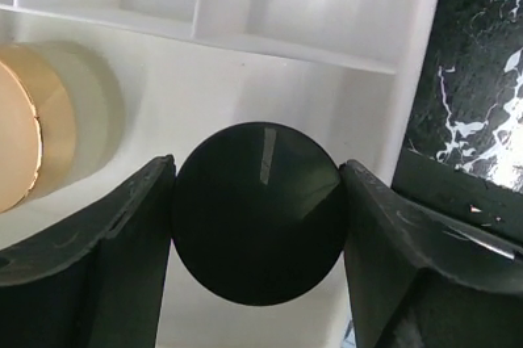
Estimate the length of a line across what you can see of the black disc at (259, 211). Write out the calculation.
Real size ≈ 4.4 cm
Edges: (259, 122), (259, 305)
Apparent size = 305 - 122 = 183 px
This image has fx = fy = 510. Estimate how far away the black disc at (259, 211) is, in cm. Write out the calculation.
Distance = focal length * real size / apparent size = 510 * 4.4 / 183 = 12.3 cm
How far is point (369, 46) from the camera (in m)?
0.166
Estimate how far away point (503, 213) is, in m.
0.362
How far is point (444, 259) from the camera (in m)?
0.075
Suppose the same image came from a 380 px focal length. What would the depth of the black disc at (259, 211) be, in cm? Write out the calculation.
Distance = focal length * real size / apparent size = 380 * 4.4 / 183 = 9.1 cm
